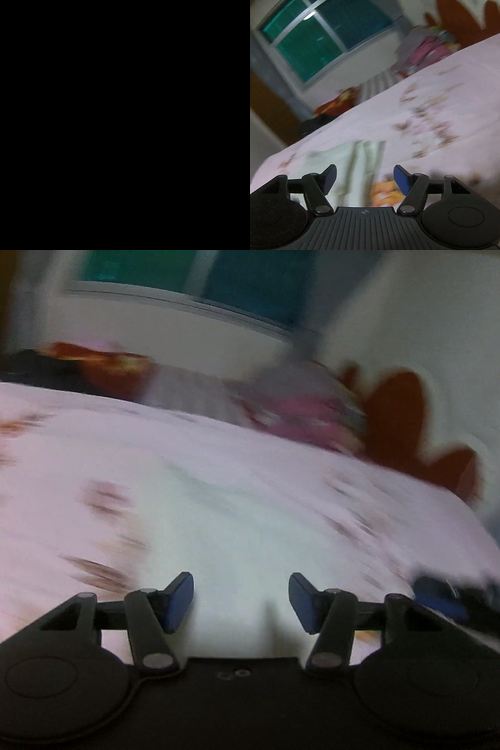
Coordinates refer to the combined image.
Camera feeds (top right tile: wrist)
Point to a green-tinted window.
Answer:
(319, 38)

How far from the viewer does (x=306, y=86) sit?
74.54 inches

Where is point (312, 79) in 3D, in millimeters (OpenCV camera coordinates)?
(-887, -660, 1852)

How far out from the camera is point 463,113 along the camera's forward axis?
24.5 cm

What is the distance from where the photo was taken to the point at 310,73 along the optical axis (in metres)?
1.83

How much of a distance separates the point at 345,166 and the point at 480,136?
0.946 ft

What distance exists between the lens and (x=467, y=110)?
245mm

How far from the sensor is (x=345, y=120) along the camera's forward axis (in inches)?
20.39

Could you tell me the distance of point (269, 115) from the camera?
2.05 metres

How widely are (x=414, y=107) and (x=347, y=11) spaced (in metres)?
1.82

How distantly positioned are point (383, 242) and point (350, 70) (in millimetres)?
1968

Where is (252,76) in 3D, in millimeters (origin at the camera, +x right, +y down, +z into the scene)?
(-1988, -859, 1628)

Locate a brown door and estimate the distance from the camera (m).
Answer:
[263, 103], 1.918 m

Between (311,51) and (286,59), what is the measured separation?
0.43 meters

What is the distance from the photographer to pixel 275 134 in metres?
2.27

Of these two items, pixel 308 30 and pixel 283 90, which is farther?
pixel 283 90

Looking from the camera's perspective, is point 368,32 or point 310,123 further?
point 368,32

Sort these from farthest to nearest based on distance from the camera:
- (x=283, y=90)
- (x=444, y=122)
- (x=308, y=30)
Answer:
(x=283, y=90) → (x=308, y=30) → (x=444, y=122)

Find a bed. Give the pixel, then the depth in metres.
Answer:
[461,100], 0.274 metres

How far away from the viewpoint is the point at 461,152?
0.19 meters
